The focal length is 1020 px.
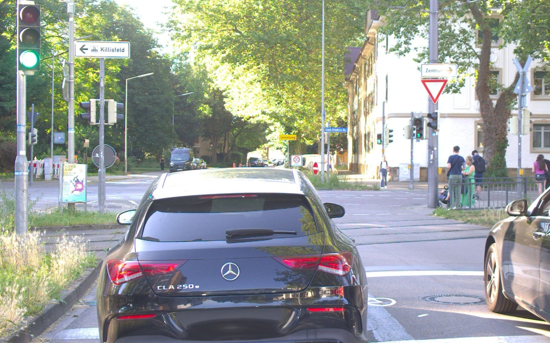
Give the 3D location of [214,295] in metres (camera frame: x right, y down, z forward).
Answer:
(-0.35, 0.71, 5.87)

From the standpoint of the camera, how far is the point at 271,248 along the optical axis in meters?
6.04

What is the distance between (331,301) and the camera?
234 inches

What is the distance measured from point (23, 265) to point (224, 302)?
7.05 meters

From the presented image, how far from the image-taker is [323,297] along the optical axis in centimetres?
601

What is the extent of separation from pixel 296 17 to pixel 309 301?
59168 mm

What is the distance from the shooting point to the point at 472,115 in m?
57.8

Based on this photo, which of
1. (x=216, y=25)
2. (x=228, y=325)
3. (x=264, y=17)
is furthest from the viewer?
(x=216, y=25)

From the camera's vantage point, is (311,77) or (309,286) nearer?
(309,286)

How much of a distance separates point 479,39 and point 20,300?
4085 cm

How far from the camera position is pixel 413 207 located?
31.3m

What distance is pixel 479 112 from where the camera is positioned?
57754mm

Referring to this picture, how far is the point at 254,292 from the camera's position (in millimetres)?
5911

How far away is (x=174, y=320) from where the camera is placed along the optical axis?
593cm

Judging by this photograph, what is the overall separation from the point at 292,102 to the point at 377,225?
138ft

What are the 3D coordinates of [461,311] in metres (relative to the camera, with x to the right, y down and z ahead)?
(1.79, 1.34, 9.80)

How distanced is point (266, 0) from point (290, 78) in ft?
16.1

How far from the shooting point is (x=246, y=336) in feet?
19.5

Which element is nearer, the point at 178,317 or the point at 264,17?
the point at 178,317

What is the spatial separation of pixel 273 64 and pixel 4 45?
60.8 ft

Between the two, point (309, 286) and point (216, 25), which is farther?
point (216, 25)

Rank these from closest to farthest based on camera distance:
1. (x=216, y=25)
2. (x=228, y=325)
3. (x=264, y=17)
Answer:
(x=228, y=325), (x=264, y=17), (x=216, y=25)

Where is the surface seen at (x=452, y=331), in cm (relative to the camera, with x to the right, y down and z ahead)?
(151, 136, 868)
